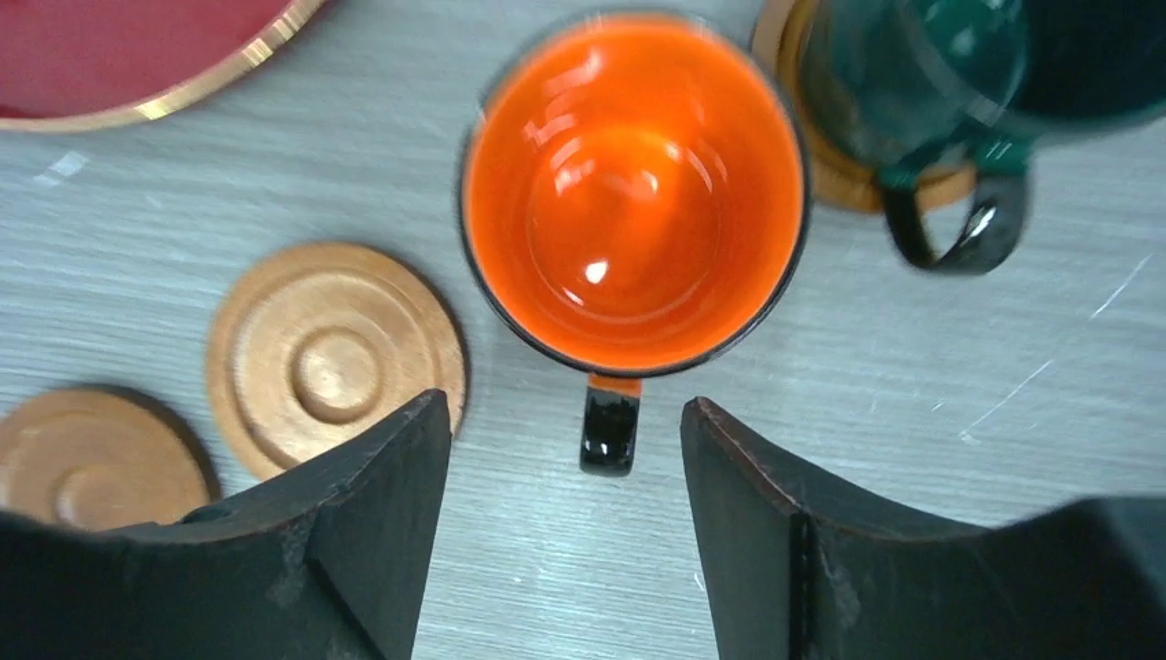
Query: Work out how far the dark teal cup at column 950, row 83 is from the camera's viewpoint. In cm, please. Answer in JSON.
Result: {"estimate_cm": 14.0}
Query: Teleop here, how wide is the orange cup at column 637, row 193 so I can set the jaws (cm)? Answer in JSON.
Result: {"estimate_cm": 8.4}
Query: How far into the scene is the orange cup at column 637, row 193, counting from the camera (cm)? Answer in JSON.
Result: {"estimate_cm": 21.6}
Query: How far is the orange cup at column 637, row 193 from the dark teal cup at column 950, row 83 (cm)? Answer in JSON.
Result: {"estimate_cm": 10.2}
